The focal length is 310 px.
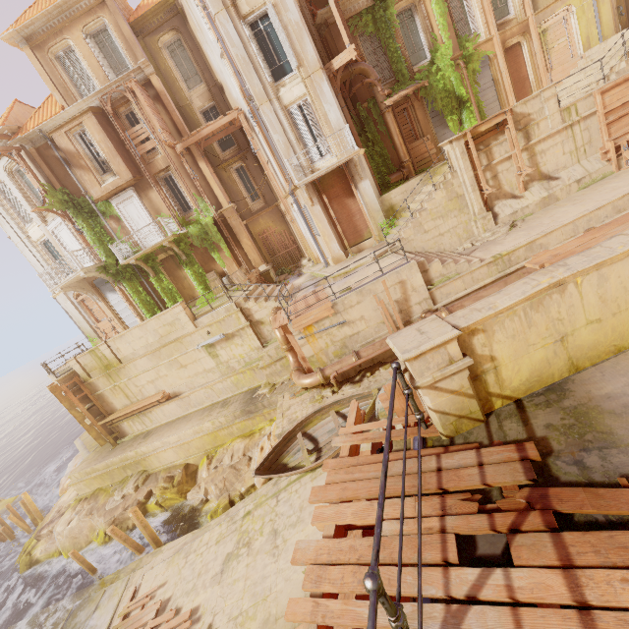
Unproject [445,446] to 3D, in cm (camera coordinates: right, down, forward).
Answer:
(142, 143, 341)

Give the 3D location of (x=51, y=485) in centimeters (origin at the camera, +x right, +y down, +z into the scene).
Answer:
(-2395, 1554, 2866)

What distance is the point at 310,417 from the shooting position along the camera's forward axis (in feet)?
39.1

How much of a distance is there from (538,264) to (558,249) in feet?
1.37

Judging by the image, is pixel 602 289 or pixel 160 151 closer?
pixel 602 289

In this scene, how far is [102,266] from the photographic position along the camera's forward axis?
65.0ft

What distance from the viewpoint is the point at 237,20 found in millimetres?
13867

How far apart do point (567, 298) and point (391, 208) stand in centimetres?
1433

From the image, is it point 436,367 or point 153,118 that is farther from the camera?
point 153,118

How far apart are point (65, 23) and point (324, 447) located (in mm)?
24829

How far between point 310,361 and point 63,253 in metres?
19.2

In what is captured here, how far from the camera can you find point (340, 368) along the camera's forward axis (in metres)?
12.0

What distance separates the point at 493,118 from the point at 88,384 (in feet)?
79.8

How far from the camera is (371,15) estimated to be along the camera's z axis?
16.1 m

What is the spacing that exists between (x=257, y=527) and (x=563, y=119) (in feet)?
66.6

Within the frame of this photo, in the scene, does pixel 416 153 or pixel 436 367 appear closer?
pixel 436 367

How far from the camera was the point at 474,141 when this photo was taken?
13.6 metres

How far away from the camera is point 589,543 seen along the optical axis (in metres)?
2.11

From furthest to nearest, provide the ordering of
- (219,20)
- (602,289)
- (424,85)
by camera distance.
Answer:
(424,85) → (219,20) → (602,289)

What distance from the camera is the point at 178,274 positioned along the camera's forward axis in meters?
20.9

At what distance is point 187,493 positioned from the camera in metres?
15.9

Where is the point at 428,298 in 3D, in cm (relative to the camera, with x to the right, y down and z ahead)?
(443, -63, 1217)

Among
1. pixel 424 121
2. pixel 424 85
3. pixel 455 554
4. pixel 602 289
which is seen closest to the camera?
pixel 455 554
